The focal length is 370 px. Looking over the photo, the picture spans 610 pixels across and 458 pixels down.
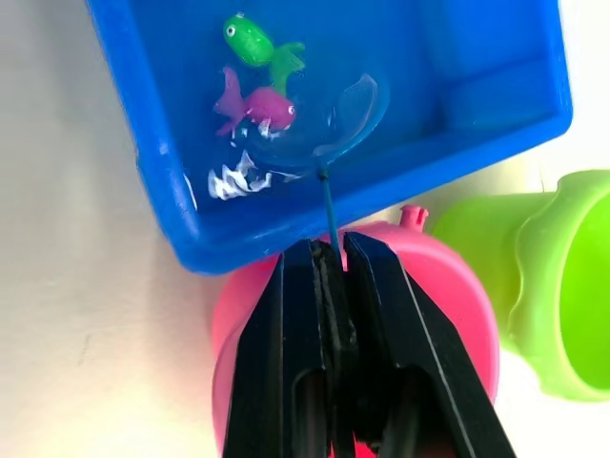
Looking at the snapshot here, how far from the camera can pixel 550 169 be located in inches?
11.47

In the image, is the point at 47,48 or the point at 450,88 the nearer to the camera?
the point at 47,48

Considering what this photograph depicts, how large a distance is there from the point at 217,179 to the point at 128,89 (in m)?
0.066

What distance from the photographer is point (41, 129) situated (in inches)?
6.06

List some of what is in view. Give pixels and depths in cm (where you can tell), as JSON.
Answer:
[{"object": "net", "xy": [330, 120]}, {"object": "green fish", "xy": [254, 43], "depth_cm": 16.7}, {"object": "pink bucket", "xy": [449, 285], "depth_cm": 15.8}, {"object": "pink fish", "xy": [254, 104], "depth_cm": 17.3}]

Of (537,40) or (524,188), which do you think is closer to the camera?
(537,40)

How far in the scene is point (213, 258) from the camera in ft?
0.437

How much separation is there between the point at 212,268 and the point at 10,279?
3.69 inches

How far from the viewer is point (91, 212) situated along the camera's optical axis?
0.165 meters

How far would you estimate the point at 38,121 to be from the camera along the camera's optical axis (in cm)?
15.3

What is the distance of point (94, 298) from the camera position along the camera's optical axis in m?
0.169

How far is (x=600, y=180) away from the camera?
0.175 metres

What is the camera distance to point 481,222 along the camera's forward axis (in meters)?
0.210

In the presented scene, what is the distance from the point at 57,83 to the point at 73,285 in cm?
8.7

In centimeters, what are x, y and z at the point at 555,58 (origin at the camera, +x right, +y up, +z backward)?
(12.8, 8.5, -18.7)

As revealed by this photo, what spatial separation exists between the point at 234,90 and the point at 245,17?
0.034m

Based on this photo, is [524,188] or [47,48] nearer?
[47,48]

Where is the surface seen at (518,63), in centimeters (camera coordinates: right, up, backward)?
(11.6, 8.8, -20.0)
